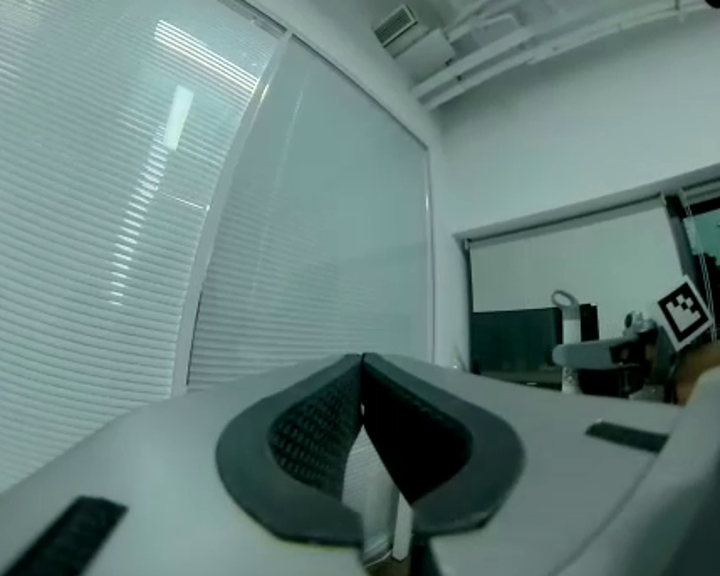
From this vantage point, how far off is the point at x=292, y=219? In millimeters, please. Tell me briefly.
The point at x=292, y=219 lies at roughly 812 millimeters from the camera.

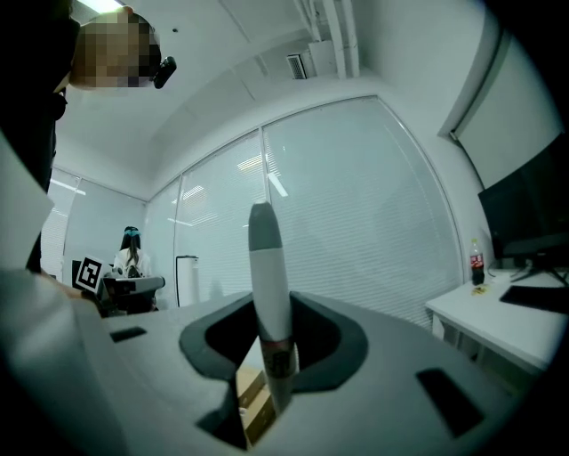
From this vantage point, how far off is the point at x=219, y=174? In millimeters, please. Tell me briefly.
The point at x=219, y=174 lies at roughly 1169 millimeters from the camera.

